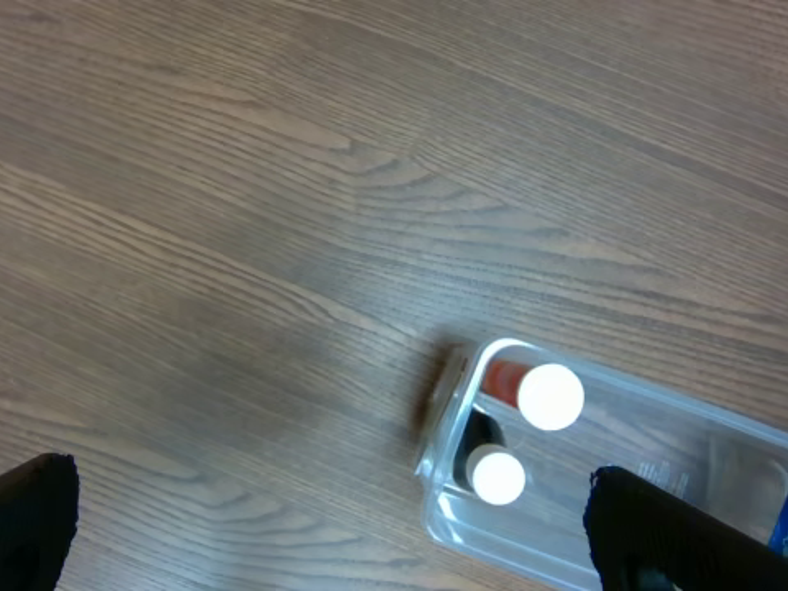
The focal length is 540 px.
> How far is the fingertip position from the white cap at column 549, row 388?
~21.6 cm.
